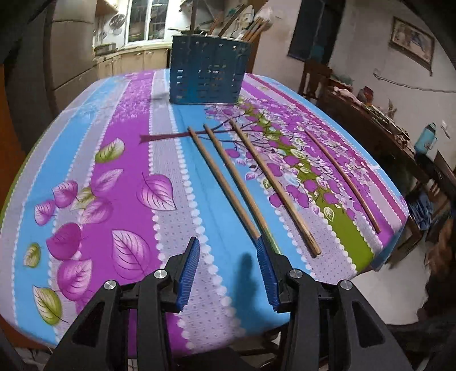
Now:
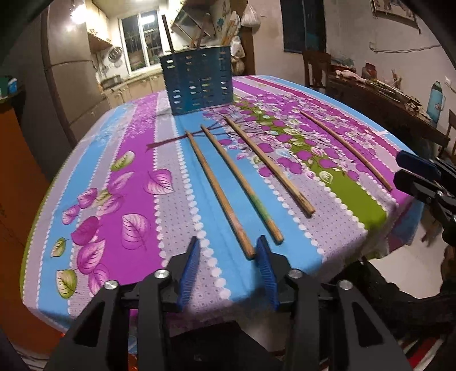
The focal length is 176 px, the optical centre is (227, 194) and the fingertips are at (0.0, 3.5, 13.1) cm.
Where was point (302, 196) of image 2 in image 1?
[311, 235]
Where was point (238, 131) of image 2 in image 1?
[246, 142]
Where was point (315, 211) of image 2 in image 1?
[320, 252]
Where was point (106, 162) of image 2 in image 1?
[89, 148]
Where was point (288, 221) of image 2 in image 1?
[296, 259]
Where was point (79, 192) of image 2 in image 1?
[55, 182]
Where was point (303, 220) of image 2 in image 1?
[309, 259]
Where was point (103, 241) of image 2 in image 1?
[89, 261]
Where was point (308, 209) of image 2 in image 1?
[315, 250]
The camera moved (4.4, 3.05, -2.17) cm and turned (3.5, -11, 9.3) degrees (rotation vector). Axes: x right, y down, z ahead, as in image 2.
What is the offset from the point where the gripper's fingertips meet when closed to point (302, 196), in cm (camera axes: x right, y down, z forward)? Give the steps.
Match in image 1: (311, 235)
Lens distortion: too large to triangulate
Depth ≈ 15.2 cm
Right of the camera ≈ 6.9 cm
Down from the camera ≈ 0.2 cm
From the fingertips = (right, down, depth) - fingertips = (6.9, 0.2, 15.2) - (0.0, 3.5, 13.1) = (6.9, -3.3, 2.1) cm
Would closing now pinch that exact spot? no
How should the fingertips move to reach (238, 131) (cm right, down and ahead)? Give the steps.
Match in image 1: (246, 142)
Lens distortion: small
With the camera's turn undone = (246, 142) rotated by (-3.5, 11, -9.3) degrees = (272, 147)
Shift in x = 272 - 238 = 34 px
Pixels from centre = 272 - 227 = 45 px
Depth = (focal length · move right - pixels from centre · move ahead) / shift = (176 · 4.4 - 45 · (-2.17)) / 34 = (774.4 - (-97.65)) / 34 = 872.05 / 34 = 25.6 cm
Right of the camera ≈ 1.7 cm
Down from the camera ≈ -9.5 cm
From the fingertips = (right, down, depth) - fingertips = (1.7, -9.5, 25.6) - (0.0, 3.5, 13.1) = (1.7, -13.0, 12.5) cm
Would closing now pinch that exact spot? no
